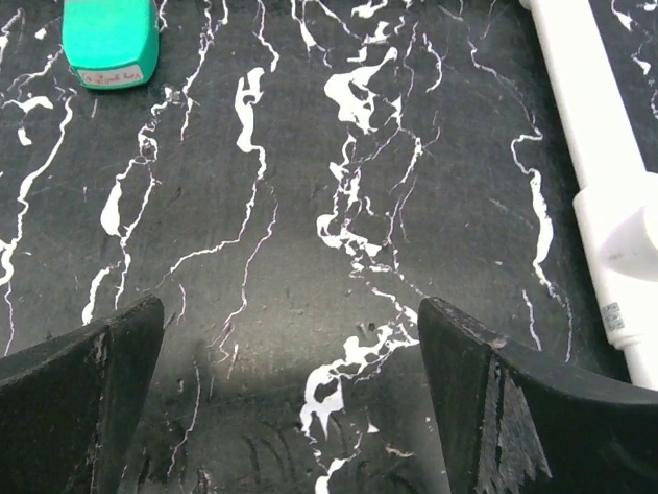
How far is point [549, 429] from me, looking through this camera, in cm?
7.1 centimeters

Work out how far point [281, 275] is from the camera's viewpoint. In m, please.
0.195 meters

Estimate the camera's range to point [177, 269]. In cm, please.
19.3 centimeters

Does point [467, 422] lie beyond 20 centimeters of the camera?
No

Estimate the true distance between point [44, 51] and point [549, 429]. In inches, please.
11.1 inches

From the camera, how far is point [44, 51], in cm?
23.5 centimeters

